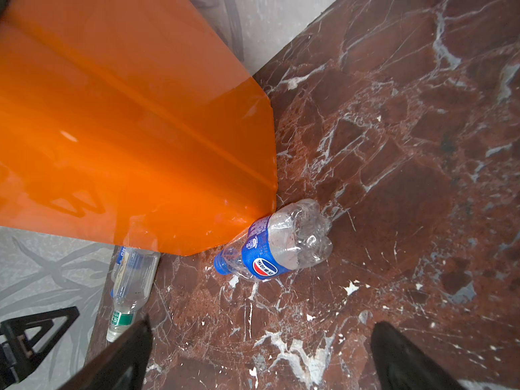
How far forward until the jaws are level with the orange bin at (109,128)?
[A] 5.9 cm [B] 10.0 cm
B

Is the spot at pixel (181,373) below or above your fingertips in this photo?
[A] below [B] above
A

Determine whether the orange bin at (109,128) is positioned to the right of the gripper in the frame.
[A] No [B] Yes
A

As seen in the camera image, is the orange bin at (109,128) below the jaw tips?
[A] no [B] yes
A

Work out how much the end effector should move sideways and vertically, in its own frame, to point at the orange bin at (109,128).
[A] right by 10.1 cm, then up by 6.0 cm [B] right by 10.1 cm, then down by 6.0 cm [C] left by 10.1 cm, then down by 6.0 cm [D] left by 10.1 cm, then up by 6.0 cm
D

